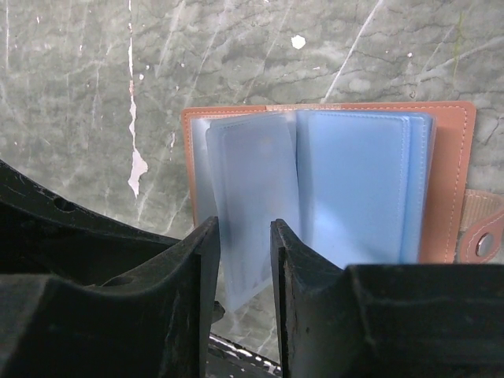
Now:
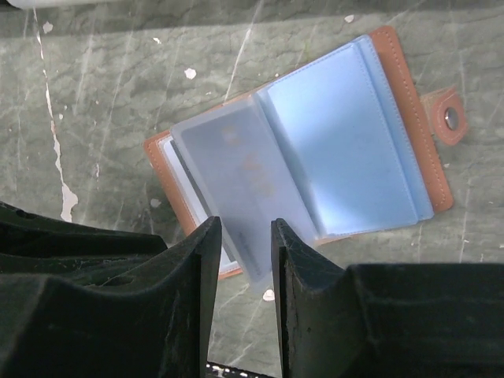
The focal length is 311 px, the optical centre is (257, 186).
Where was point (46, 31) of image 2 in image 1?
out of view
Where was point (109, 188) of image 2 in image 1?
[183, 161]
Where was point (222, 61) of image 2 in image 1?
[341, 31]
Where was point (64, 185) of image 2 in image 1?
[135, 151]
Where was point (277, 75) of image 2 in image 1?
[411, 55]
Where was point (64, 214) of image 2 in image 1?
[131, 181]
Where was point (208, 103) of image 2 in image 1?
[313, 80]
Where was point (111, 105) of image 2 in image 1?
[198, 69]
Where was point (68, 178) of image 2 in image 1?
[141, 144]
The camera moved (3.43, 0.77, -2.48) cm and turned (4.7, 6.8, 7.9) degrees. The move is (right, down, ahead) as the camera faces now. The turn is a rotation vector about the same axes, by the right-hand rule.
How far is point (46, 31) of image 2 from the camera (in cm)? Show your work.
In image 1: out of view, so can't triangulate
Estimated depth ≈ 21.4 cm
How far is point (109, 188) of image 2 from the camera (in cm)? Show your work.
In image 1: (183, 161)
Lens distortion: small
With the camera's turn undone = (183, 161) rotated by (-4.7, -6.8, -7.9) degrees = (142, 199)
Disparity in x = 142 − 109 = 33 px
Pixels from centre = 142 − 257 = -115 px
Depth = (focal length × move right − pixels from centre × move ahead) / disparity = (311 × 3.43 − (-115) × (-2.48)) / 33 = (1066.73 − 285.2) / 33 = 781.53 / 33 = 23.7 cm
